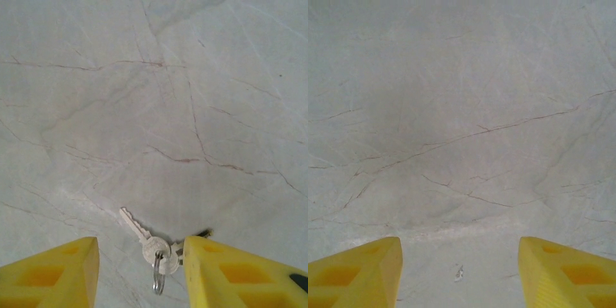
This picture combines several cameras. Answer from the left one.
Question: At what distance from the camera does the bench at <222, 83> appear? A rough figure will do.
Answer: 13 centimetres

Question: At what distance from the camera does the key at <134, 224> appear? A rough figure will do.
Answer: 15 centimetres

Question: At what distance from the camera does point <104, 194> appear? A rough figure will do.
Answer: 15 centimetres

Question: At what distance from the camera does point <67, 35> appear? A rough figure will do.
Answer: 15 centimetres

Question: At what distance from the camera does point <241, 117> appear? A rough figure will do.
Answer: 13 centimetres

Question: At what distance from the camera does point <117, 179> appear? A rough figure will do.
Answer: 15 centimetres

